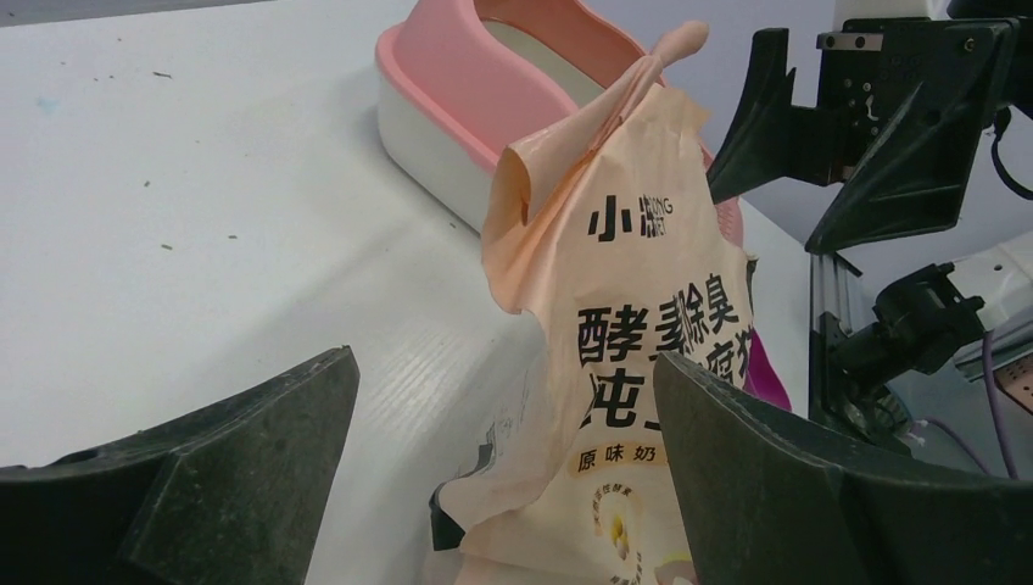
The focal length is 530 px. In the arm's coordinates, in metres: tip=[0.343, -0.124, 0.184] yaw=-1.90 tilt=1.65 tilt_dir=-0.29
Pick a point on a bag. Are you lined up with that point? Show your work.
Bag: pixel (612, 258)
Spot straight below the gripper: (506, 357)
Offset right in the image ≈ 0.023 m
Offset up in the image ≈ 0.029 m
Image right, in the arm's axes = (cos(yaw), sin(yaw)) = (cos(-1.90), sin(-1.90)) = (-0.323, -0.946)
Image up, in the arm's axes = (-sin(yaw), cos(yaw)) = (0.946, -0.323)
Move = offset right × image right + offset up × image up = 0.023 × (-0.323, -0.946) + 0.029 × (0.946, -0.323) = (0.020, -0.031) m
Target = tip + move = (0.343, -0.124) + (0.020, -0.031) = (0.363, -0.155) m
Length of the move = √(0.020² + (-0.031)²) = 0.037 m
Lined up (within 0.02 m)? 0.037 ≥ 0.02, so no
